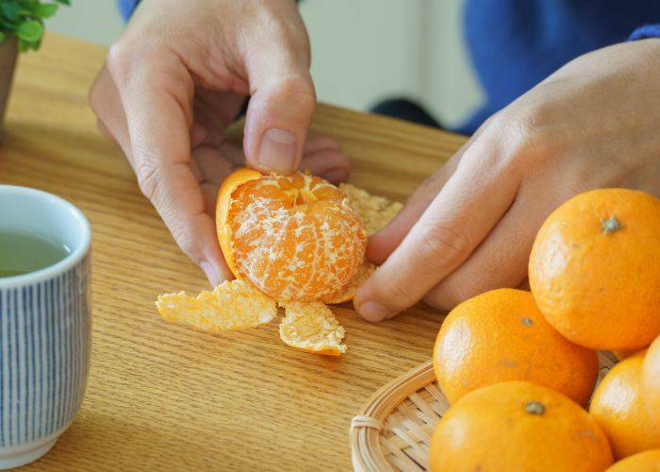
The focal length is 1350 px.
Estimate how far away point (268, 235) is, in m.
0.53
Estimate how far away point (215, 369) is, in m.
0.51
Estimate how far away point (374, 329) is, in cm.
54.5
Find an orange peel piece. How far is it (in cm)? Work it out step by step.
Pixel: (219, 308)
Edges: (158, 309), (276, 307)
Size in pixels = sqrt((276 - 158)^2 + (309 - 307)^2) = 118 px
Real size ≈ 4.7 cm
Depth = focal length * real size / size in pixels = 1350 * 4.7 / 118 = 53.8 cm
